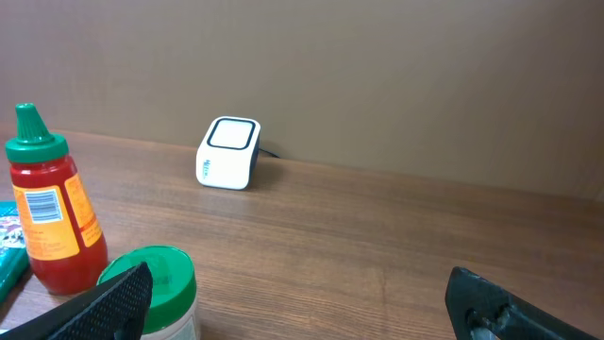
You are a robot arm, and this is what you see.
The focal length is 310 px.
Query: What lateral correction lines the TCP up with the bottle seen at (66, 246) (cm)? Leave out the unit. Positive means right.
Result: -21.0
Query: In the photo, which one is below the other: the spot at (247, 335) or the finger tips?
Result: the spot at (247, 335)
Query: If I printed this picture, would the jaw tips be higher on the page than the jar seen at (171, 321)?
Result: yes
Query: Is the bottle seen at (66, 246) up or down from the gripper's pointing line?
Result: down
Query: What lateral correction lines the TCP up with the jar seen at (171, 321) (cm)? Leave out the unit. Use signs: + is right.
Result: -8.5
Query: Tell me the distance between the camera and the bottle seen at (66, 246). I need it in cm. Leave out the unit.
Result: 27.3
